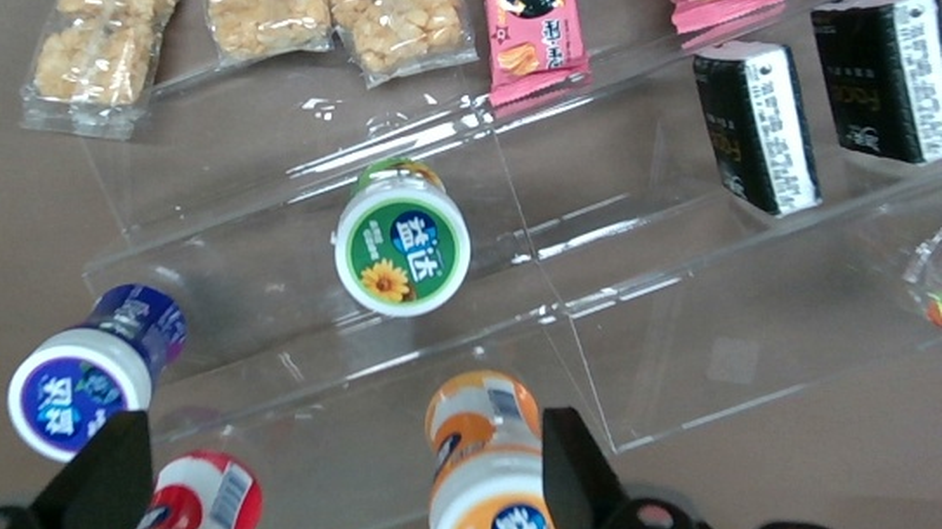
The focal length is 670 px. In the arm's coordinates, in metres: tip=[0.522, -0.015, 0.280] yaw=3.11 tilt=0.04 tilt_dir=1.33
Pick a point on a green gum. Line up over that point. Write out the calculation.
Green gum: pixel (403, 240)
Going straight down, the gripper lands at: (374, 268)
Error right in the image ≈ 0.012 m
Error up in the image ≈ 0.012 m
Image right, in the arm's axes = (cos(yaw), sin(yaw)) = (cos(3.11), sin(3.11)) = (-1.000, 0.032)
Image up, in the arm's axes = (-sin(yaw), cos(yaw)) = (-0.032, -1.000)
Move = error right × image right + error up × image up = 0.012 × (-1.000, 0.032) + 0.012 × (-0.032, -1.000) = (-0.012, -0.012) m
New position = tip + move = (0.522, -0.015) + (-0.012, -0.012) = (0.510, -0.027) m
Distance to move = √((-0.012)² + (-0.012)²) = 0.017 m
Already lined up (within 0.02 m)? 0.017 < 0.02, so yes
